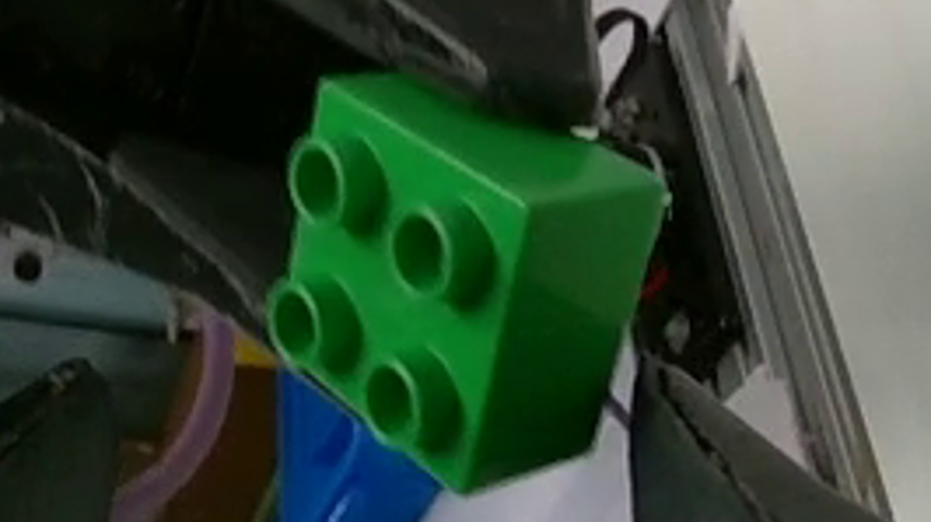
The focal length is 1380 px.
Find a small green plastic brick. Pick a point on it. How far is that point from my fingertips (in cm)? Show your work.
Where the fingertips would meet: at (373, 380), depth ~ 14.9 cm
Small green plastic brick: at (456, 296), depth ~ 12.4 cm
Ahead = object depth - fingertip depth = 12.4 - 14.9 = -2.5 cm
Right of the fingertips ~ 0.9 cm
Down from the fingertips ~ -1.0 cm
Straight-line distance = sqrt(ahead**2 + right**2 + down**2) = sqrt((-2.5)**2 + 0.9**2 + (-1.0)**2) = 2.8 cm
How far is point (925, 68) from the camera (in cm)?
52.7
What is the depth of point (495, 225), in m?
0.123
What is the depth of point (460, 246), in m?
0.123
